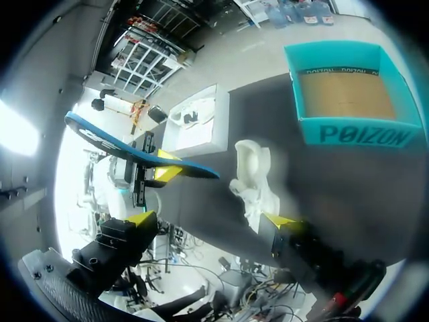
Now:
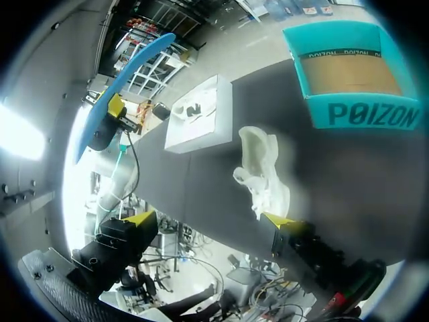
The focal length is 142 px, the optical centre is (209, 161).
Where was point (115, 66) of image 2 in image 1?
[112, 63]
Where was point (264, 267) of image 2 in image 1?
[254, 270]
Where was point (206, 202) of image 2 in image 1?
[200, 208]
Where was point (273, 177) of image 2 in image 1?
[265, 187]
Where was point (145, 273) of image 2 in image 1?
[136, 274]
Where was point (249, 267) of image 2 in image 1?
[239, 269]
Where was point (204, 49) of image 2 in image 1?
[202, 52]
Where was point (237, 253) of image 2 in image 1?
[228, 255]
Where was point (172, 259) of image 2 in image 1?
[163, 261]
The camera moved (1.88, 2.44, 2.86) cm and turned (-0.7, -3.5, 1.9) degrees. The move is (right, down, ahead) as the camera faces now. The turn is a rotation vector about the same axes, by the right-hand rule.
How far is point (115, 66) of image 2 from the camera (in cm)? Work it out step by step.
Same point in image 1: (112, 63)
Lens distortion: too large to triangulate
Estimated depth ≈ 253.2 cm
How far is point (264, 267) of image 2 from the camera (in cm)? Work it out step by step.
Same point in image 1: (254, 270)
Lens distortion: too large to triangulate
Estimated depth ≈ 80.5 cm
